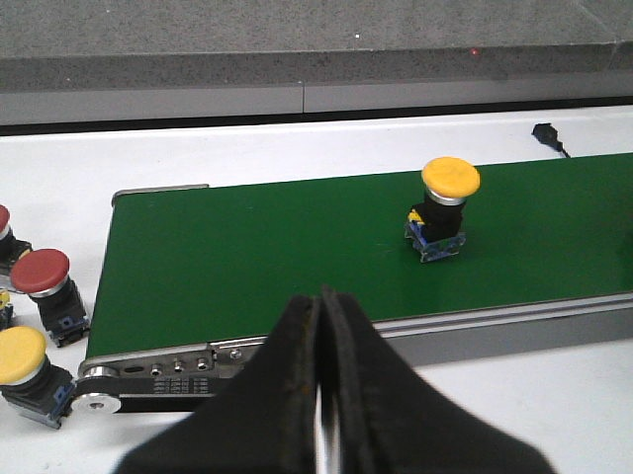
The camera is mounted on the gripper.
Operator: Which is more close to camera, the spot at x=165, y=434 or the spot at x=14, y=325?
Robot: the spot at x=165, y=434
Operator: Distance of the spot at x=209, y=165 from the lens in meters? A rough figure will do.
Robot: 0.54 metres
Operator: I want to know how far the spot at x=67, y=81 is from the camera. Use meters. A rough figure will do.
Robot: 0.53 metres
